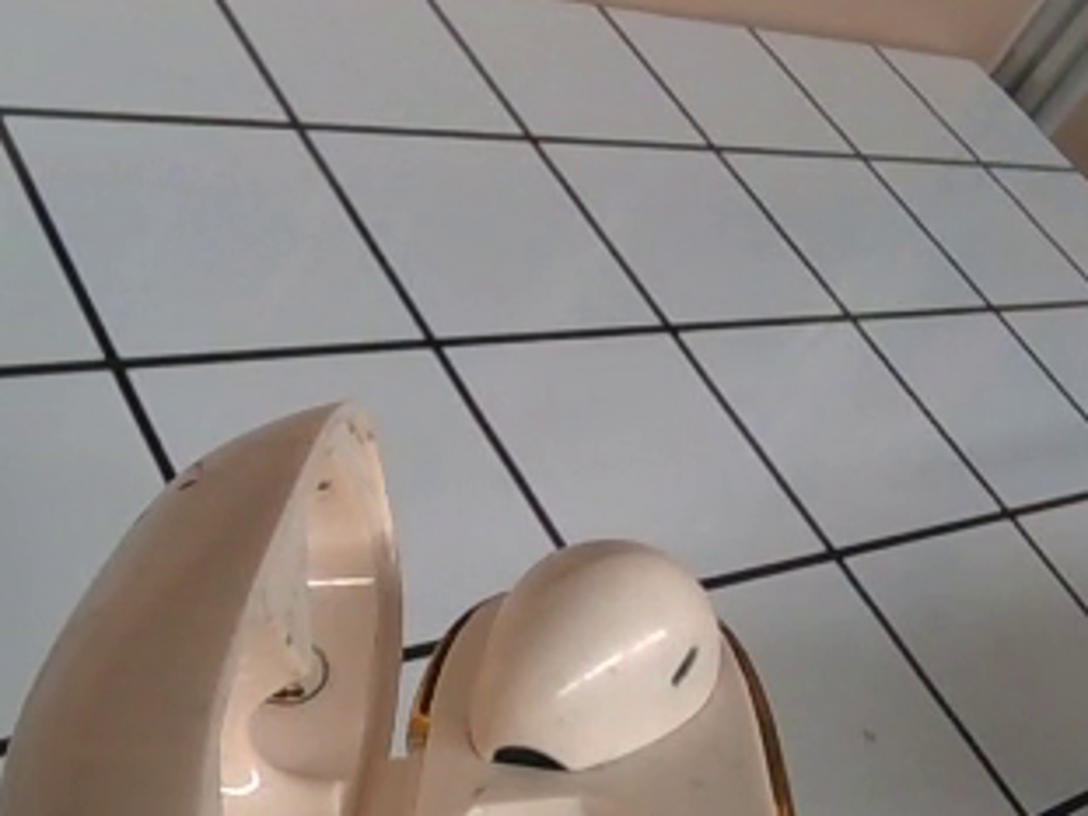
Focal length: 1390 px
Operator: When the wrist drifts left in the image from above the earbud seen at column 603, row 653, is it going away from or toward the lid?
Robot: toward
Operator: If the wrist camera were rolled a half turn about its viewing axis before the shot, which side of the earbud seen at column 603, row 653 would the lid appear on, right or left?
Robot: right
